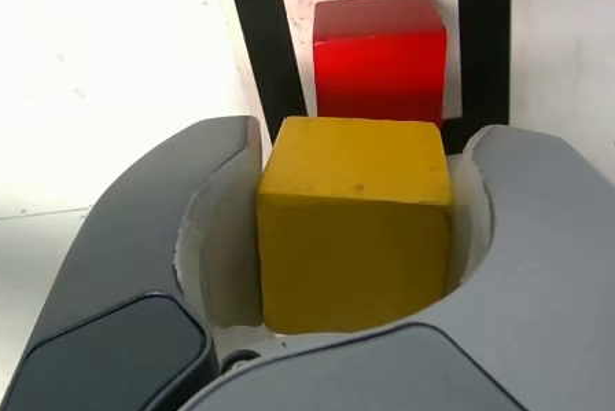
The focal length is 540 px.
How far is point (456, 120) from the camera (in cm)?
21.7
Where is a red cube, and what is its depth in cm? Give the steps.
Pixel: (379, 47)
Opposite edges: (313, 53), (445, 60)
Size in pixels = √((445 − 313)² + (60 − 53)²) = 132 px
Real size ≈ 4.0 cm
Depth = focal length × real size / size in pixels = 540 × 4.0 / 132 = 16.4 cm
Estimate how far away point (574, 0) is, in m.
0.186
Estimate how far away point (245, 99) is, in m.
0.222
